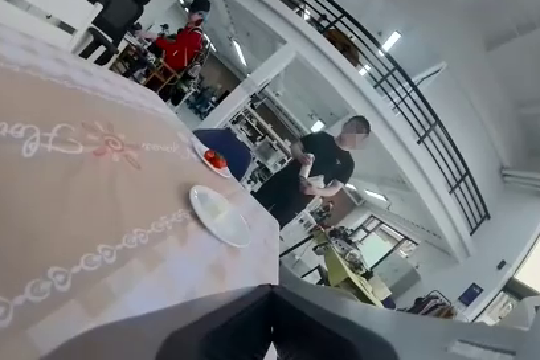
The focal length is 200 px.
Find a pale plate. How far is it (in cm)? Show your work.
Position in the image: (220, 216)
Endpoints: (191, 187), (248, 244)
Size in pixels = √((248 - 191)² + (244 - 187)²) = 81 px
Actual size ≈ 14.9 cm
Depth = focal length · actual size / size in pixels = 200 · 14.9 / 81 = 36.8 cm
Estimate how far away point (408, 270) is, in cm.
373.0
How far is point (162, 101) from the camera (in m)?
0.648
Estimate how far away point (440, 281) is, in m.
3.178
